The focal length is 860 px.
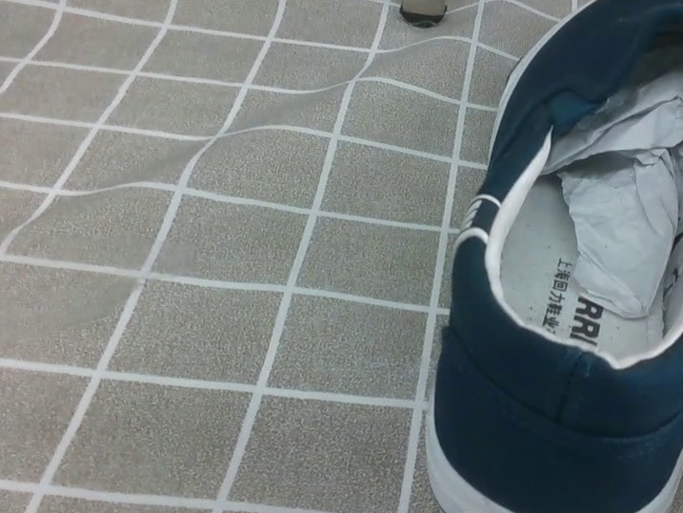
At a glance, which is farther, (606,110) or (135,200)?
(135,200)

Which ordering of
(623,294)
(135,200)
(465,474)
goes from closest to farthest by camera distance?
(465,474) → (623,294) → (135,200)

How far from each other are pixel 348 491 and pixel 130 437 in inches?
2.56

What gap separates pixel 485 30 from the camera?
40.3cm

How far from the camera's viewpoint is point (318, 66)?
0.39m

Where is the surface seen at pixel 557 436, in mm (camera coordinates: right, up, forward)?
(46, -38, 178)

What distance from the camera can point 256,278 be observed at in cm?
29.6

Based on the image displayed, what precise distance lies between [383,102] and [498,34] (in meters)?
0.08

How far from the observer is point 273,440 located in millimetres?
252

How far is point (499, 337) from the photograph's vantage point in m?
0.18

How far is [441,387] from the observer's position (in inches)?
8.14

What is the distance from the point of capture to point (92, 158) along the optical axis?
34.5cm

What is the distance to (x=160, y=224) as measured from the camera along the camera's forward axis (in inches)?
12.39

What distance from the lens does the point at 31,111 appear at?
1.206 ft

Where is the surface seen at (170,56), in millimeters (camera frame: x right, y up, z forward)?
(-75, 88, 395)

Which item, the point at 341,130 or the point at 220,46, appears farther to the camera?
the point at 220,46

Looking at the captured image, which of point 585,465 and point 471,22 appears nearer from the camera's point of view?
point 585,465

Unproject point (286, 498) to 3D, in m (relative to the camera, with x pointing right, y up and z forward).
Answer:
(-0.015, -0.066, 0.238)

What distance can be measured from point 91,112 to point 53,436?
15.7cm

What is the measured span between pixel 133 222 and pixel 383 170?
0.306 ft

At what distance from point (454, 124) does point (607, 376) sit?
205mm

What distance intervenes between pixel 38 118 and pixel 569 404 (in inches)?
10.52

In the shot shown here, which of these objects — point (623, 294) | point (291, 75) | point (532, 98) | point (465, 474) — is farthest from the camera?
point (291, 75)
